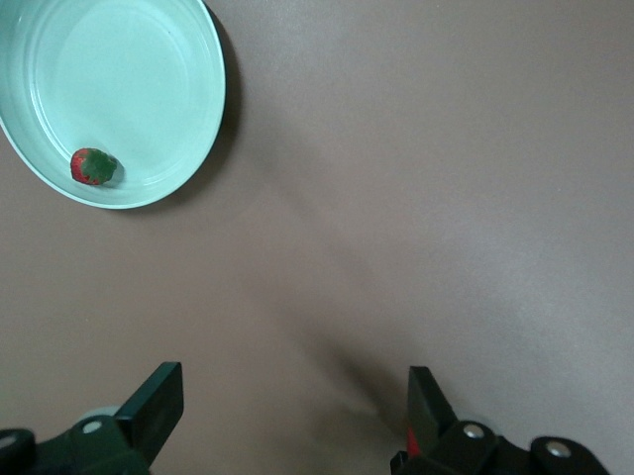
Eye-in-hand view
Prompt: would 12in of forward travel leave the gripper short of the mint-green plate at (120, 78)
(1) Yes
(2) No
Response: (2)

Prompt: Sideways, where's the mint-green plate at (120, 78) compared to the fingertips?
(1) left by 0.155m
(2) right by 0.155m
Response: (1)

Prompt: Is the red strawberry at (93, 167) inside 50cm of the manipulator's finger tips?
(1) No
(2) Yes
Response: (2)

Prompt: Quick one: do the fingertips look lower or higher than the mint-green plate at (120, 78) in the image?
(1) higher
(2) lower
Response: (2)

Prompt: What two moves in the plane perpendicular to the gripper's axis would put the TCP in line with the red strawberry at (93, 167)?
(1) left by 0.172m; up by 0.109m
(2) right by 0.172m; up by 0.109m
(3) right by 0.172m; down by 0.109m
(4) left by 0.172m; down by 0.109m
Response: (1)

